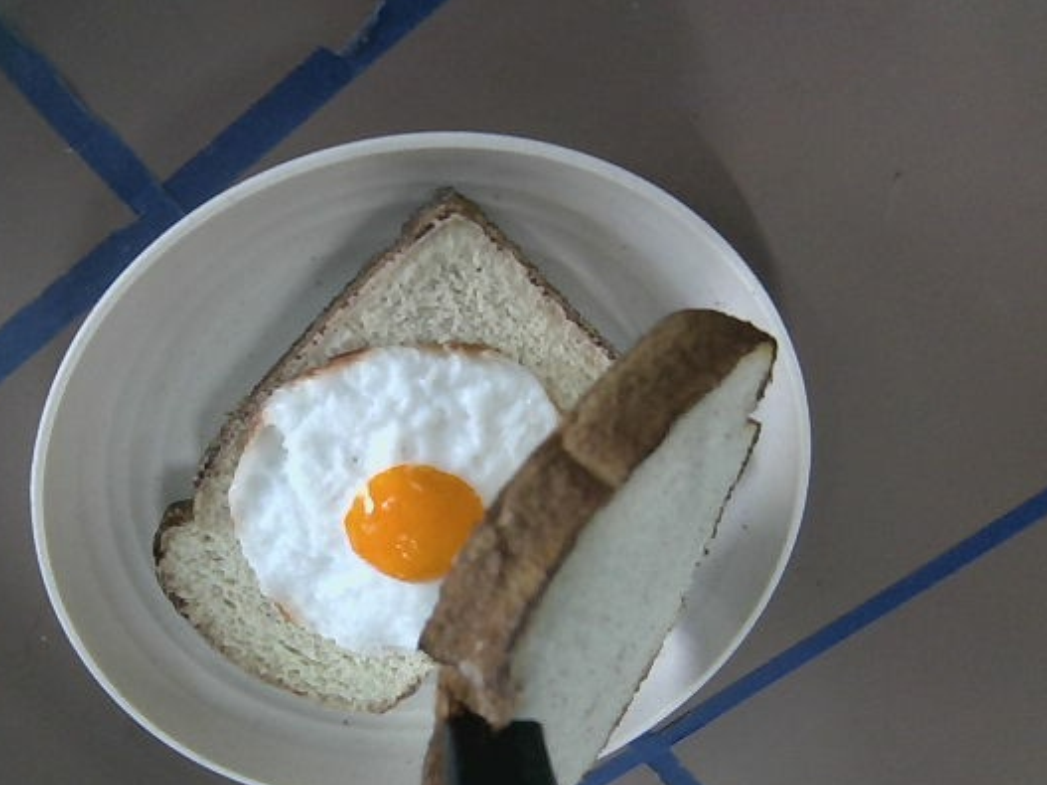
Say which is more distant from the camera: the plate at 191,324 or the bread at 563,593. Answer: plate
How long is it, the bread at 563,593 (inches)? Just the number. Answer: 3
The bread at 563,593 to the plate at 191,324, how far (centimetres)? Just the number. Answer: 11
